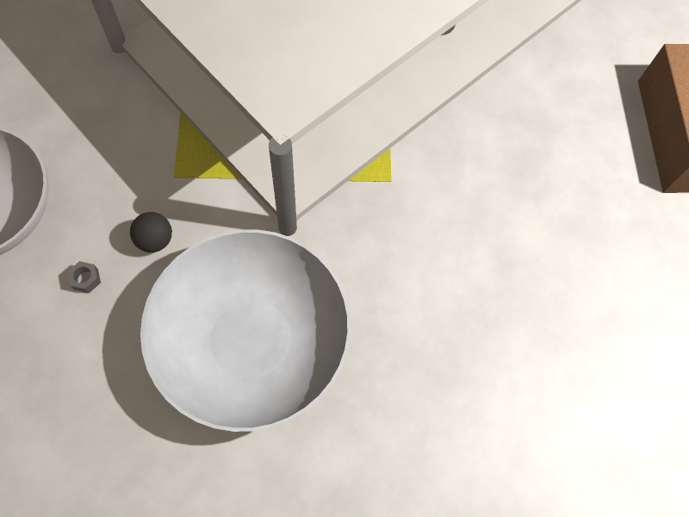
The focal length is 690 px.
How much distance separates the camera from the bowl seen at (245, 330)? (in cm) Just the number.
65.7
How far off is the ball seen at (151, 232) from whoever took this picture? (in cm) Just the number.
65.4
Depth reading at the nut seen at (80, 270)? (in cm) Just the number.
66.9
Please tell me the depth of the spot at (210, 394) as seen from the camera. (in cm) Just the number.
62.4
What's the depth of the spot at (665, 401) in this frame? (in cm) Just the number.
65.2
Checking: how far is the spot at (660, 117) from my camera right now? (in cm) Just the number.
73.7
If I'm looking through this camera, how far away is the spot at (264, 395)? (in cm) Just the number.
63.0
If you stretched a string from the ball seen at (151, 232) straight to the bowl seen at (245, 330), how long would it be? (in cm) Just the number.
12.9
